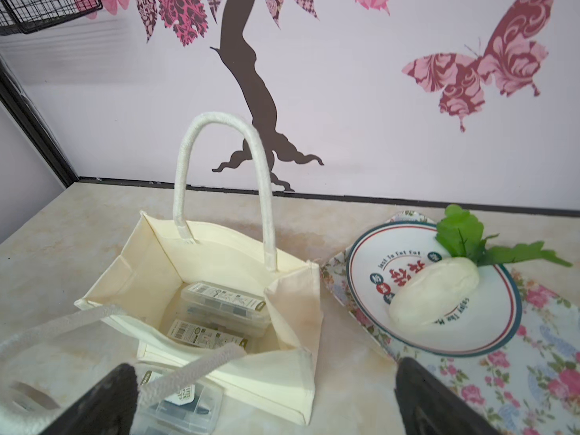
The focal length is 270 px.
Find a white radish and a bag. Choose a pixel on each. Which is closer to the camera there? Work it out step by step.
White radish: at (446, 281), depth ≈ 31.6 cm
Bag: at (174, 252), depth ≈ 35.3 cm
Compare the depths: 31.6 < 35.3
Closer to the camera: white radish
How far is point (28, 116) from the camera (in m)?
0.641
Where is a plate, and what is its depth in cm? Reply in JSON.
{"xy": [398, 247], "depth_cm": 41.1}
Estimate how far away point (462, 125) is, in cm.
43.4
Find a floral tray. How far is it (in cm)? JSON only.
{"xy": [562, 388], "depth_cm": 27.4}
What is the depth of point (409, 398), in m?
0.088
